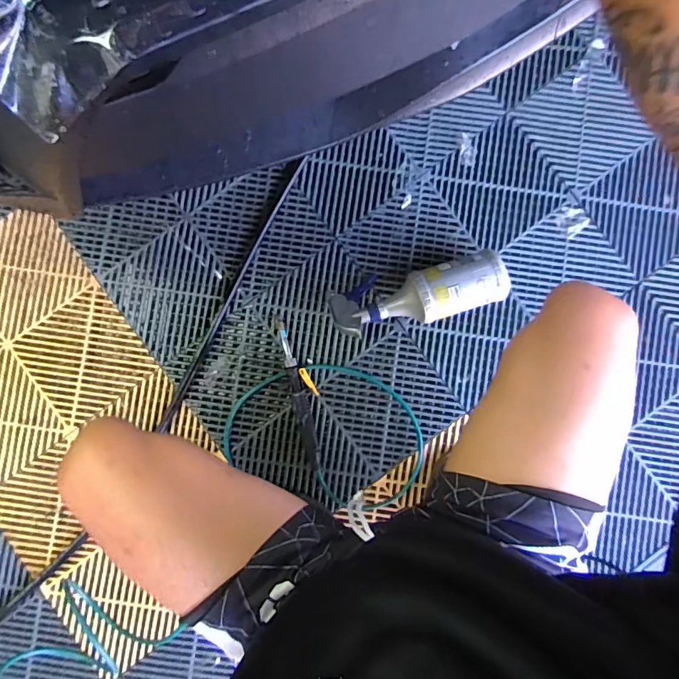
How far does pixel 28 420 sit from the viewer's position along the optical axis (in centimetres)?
79.0

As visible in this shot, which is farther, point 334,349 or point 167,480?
point 334,349

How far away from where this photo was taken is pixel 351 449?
0.799 m

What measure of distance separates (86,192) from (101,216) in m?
0.355

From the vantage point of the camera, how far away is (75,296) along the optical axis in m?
0.812

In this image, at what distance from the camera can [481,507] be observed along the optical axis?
0.494 meters

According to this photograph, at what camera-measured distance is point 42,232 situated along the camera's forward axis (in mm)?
810

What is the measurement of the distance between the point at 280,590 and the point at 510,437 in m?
0.299

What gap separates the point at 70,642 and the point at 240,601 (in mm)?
533

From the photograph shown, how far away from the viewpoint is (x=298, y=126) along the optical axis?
1.656 feet

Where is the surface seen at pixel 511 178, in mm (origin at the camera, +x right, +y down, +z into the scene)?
(315, -295, 822)

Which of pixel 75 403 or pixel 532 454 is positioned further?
pixel 75 403

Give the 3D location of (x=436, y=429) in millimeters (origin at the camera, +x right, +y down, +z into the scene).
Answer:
(173, 161, 801)

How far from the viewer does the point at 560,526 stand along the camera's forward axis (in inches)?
18.56

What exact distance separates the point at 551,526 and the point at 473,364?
368 mm

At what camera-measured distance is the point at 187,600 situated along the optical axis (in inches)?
17.46

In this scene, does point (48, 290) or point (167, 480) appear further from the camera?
point (48, 290)

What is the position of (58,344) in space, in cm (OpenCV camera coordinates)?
(-50.6, 0.8, 80.6)

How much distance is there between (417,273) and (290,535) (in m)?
0.448

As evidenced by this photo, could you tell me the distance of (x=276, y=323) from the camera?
2.649 feet

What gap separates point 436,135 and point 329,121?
39.7cm
